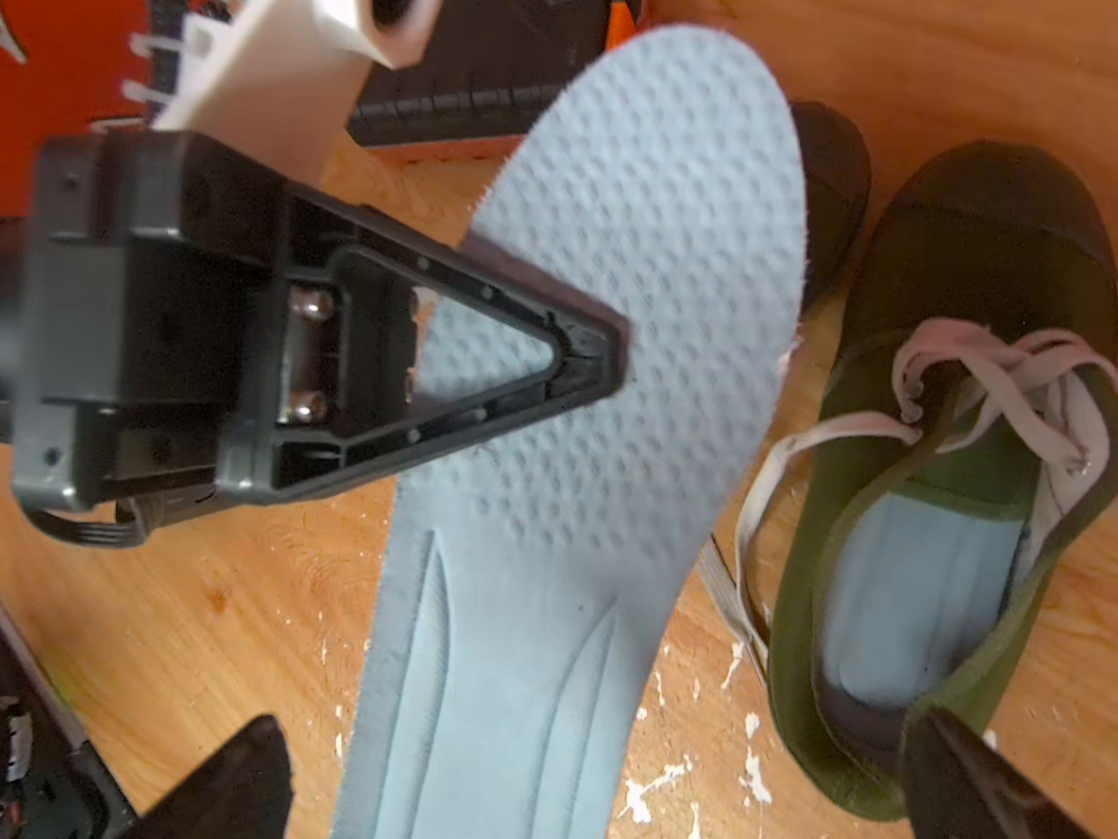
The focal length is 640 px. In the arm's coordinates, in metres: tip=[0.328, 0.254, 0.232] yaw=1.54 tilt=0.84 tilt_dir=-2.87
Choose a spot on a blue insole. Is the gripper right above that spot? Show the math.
Blue insole: at (567, 538)
Going straight down, the gripper lands at: (759, 659)
Error right in the picture ≈ -0.026 m
Error up in the picture ≈ 0.033 m
Picture right, in the arm's axes = (cos(yaw), sin(yaw)) = (cos(1.54), sin(1.54)) = (0.031, 1.000)
Picture up, in the arm's axes = (-sin(yaw), cos(yaw)) = (-1.000, 0.031)
Move = error right · picture right + error up · picture up = -0.026 · (0.031, 1.000) + 0.033 · (-1.000, 0.031) = (-0.034, -0.025) m
Target = tip + move = (0.328, 0.254) + (-0.034, -0.025) = (0.294, 0.229) m
Distance to move = √((-0.034)² + (-0.025)²) = 0.042 m
Lined up (within 0.02 m)? 0.042 ≥ 0.02, so no
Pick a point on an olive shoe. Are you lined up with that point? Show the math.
Olive shoe: at (990, 243)
Going straight down, the gripper lands at: (759, 659)
Error right in the picture ≈ 0.109 m
Error up in the picture ≈ 0.152 m
Picture right, in the arm's axes = (cos(yaw), sin(yaw)) = (cos(1.54), sin(1.54)) = (0.031, 1.000)
Picture up, in the arm's axes = (-sin(yaw), cos(yaw)) = (-1.000, 0.031)
Move = error right · picture right + error up · picture up = 0.109 · (0.031, 1.000) + 0.152 · (-1.000, 0.031) = (-0.149, 0.114) m
Target = tip + move = (0.328, 0.254) + (-0.149, 0.114) = (0.179, 0.368) m
Distance to move = √((-0.149)² + 0.114²) = 0.188 m
Lined up (within 0.02 m)? 0.188 ≥ 0.02, so no
